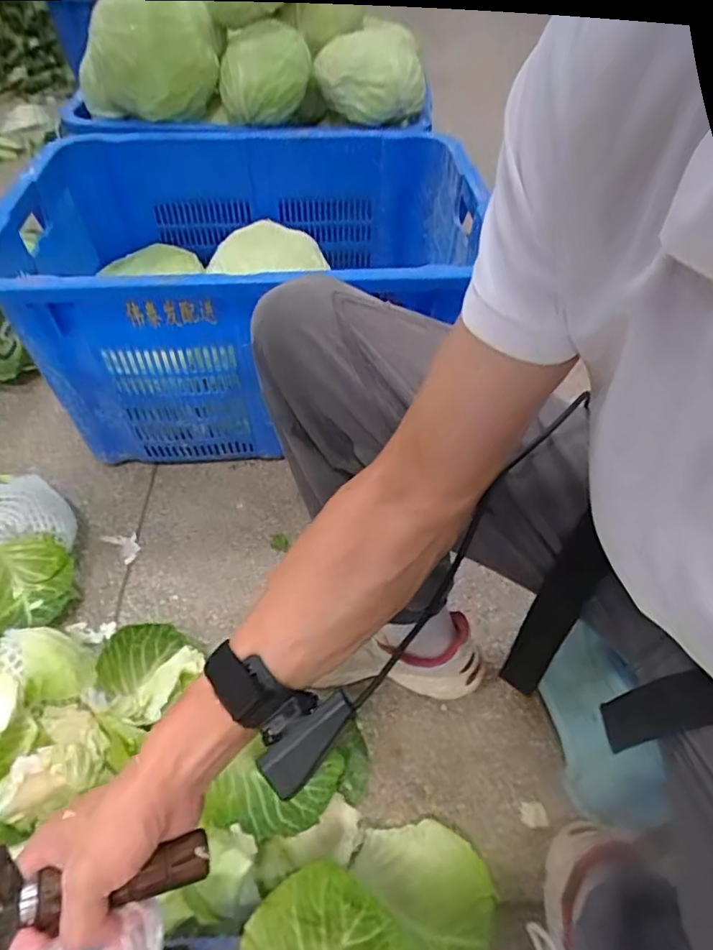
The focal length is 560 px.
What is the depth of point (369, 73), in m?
0.908
